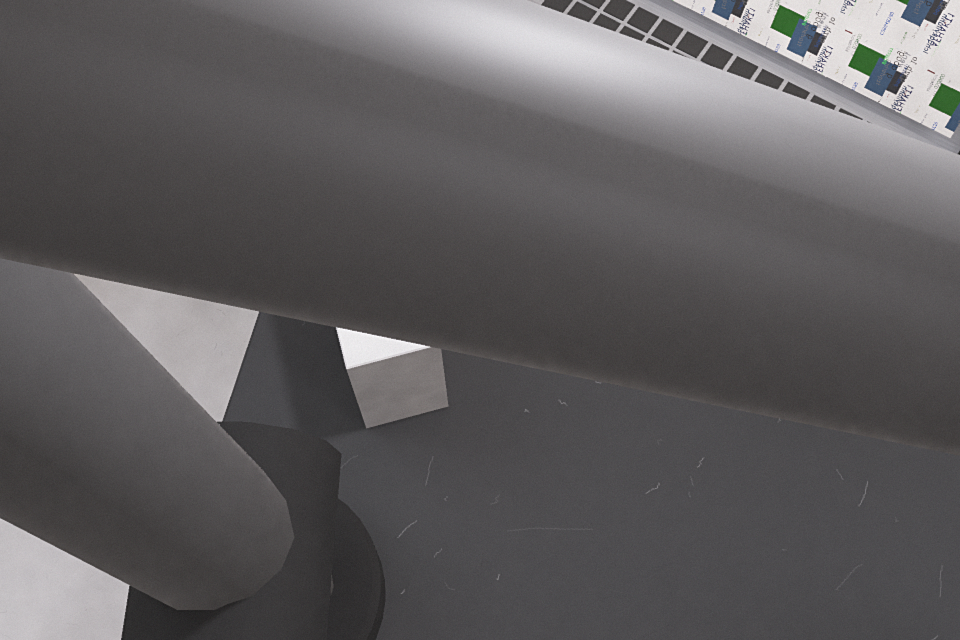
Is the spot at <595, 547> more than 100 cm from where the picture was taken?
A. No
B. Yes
A.
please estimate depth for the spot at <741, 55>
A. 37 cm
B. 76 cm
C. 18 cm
B.
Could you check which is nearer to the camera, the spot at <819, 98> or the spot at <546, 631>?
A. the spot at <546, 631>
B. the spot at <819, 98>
A.
